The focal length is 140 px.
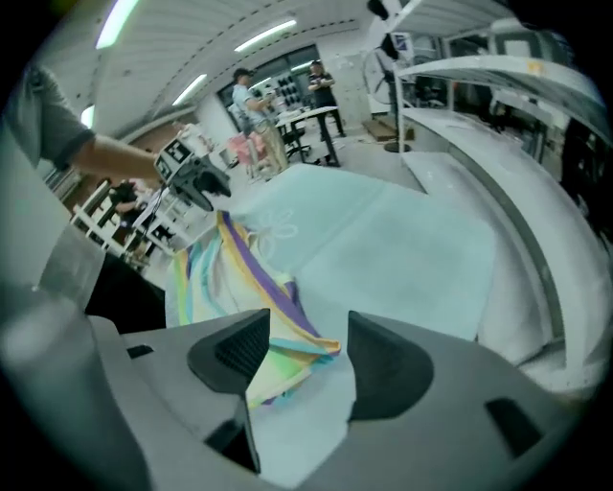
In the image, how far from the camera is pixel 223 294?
240 millimetres

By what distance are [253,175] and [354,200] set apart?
9.407 ft

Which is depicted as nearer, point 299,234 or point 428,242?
point 428,242

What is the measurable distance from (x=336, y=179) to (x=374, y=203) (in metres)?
0.144

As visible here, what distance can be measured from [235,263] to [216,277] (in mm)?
51

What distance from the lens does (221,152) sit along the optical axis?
411.1 centimetres

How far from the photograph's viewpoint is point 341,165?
6.000ft

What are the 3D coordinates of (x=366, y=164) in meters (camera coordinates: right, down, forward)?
(0.746, -0.999, 1.670)

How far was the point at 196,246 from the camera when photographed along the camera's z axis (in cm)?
33.1

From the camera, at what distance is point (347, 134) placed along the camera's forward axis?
272.4 centimetres

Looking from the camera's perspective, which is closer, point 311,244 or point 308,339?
point 308,339

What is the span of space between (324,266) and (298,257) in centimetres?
5.2

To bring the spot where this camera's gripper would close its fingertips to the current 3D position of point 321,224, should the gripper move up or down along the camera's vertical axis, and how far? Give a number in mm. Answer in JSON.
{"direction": "up", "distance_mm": 87}

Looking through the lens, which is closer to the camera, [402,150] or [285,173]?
[285,173]

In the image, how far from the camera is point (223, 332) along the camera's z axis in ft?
0.176

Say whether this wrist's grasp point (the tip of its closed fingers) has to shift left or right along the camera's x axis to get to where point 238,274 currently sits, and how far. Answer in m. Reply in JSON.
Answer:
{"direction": "left", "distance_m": 0.130}

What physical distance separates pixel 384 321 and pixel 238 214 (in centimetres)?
45.8

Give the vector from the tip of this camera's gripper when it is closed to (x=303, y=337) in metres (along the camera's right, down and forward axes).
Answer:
(0.000, 0.067, 0.056)

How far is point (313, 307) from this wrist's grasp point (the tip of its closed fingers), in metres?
0.095

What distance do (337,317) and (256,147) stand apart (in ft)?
9.741

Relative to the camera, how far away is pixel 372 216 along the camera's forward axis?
0.260 metres

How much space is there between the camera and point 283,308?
193 millimetres

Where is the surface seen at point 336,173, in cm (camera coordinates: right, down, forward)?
(8.2, -20.1, 39.6)

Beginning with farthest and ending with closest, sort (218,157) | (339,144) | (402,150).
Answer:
1. (218,157)
2. (339,144)
3. (402,150)

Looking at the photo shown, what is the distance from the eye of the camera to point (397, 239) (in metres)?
0.216

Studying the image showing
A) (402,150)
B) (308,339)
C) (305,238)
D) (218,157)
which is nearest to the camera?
(308,339)

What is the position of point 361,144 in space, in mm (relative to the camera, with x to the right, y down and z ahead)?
(921, -1696, 2159)
